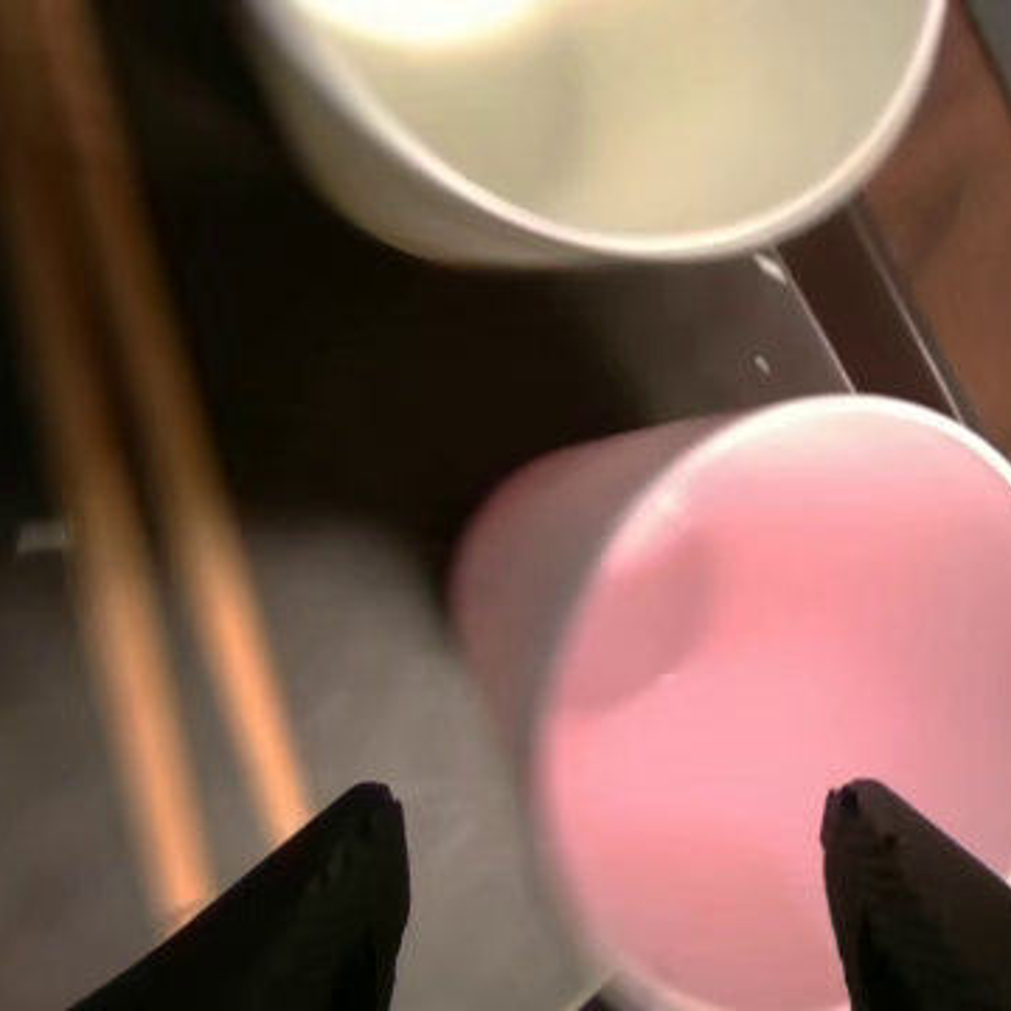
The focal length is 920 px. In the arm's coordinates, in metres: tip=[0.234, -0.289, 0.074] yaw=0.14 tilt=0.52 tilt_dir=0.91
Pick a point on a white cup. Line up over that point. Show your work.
White cup: at (529, 130)
Where the gripper would land: (434, 646)
Error right in the picture ~ 0.017 m
Error up in the picture ~ 0.095 m
Picture right, in the arm's axes = (cos(yaw), sin(yaw)) = (cos(0.14), sin(0.14)) = (0.990, 0.140)
Picture up, in the arm's axes = (-sin(yaw), cos(yaw)) = (-0.140, 0.990)
Move = error right * picture right + error up * picture up = 0.017 * (0.990, 0.140) + 0.095 * (-0.140, 0.990) = (0.004, 0.096) m
Target = tip + move = (0.234, -0.289) + (0.004, 0.096) = (0.238, -0.193) m
Length of the move = sqrt(0.004**2 + 0.096**2) = 0.096 m
Lined up before moving (within 0.02 m)? 0.096 >= 0.02, so no
